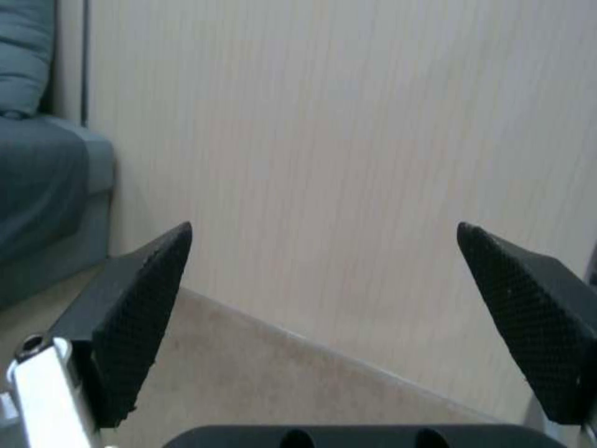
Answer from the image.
Operator: What's the z-distance of the wall near <348, 156> from the camera?
Robot: 722 mm
Operator: What's the z-distance of the spot at <395, 198> from the camera?
Robot: 713 mm
Operator: What's the z-distance of the spot at <277, 168> from the camera?
Robot: 773 mm
